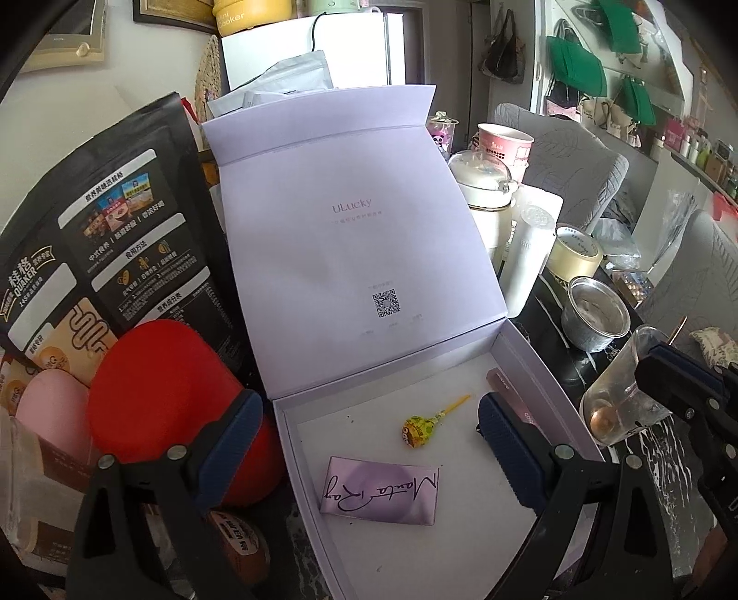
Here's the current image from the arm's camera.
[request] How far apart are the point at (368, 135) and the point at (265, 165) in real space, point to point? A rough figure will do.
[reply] about 107 millimeters
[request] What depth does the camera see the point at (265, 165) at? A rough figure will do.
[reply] about 228 millimeters
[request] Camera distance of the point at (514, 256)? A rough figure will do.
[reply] about 264 millimeters
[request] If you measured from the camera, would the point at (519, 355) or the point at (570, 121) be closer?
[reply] the point at (519, 355)
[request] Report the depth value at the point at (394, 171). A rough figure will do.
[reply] about 245 millimeters
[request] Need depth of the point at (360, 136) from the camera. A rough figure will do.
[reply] about 246 millimeters
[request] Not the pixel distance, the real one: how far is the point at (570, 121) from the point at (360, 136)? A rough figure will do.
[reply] about 615 millimeters
